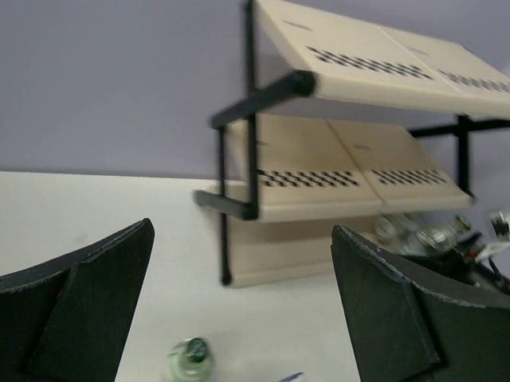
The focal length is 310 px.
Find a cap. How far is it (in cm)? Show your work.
Location: (197, 349)
Edge pixels: (186, 350), (208, 350)
Size in the image = 208 - 186 = 22 px
Physical size ≈ 2.5 cm
Depth = focal length · physical size / size in the image = 310 · 2.5 / 22 = 35.2 cm
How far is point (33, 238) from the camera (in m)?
0.558
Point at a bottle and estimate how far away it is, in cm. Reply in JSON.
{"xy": [190, 364], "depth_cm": 34.7}
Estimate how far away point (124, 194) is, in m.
0.680
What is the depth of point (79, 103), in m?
0.577
